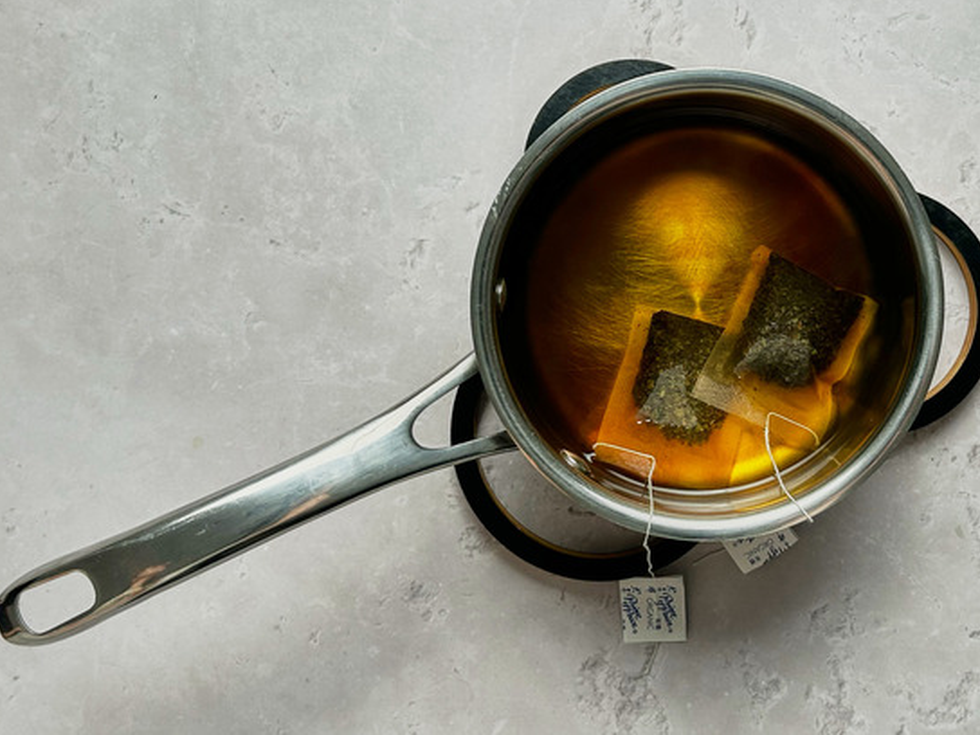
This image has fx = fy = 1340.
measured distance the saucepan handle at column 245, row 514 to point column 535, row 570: 15 centimetres
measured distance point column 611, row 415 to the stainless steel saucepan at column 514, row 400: 6 centimetres
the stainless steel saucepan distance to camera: 47 centimetres
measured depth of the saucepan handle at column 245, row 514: 48 centimetres
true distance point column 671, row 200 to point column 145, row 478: 27 centimetres
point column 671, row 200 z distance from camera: 52 centimetres
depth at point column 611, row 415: 52 centimetres
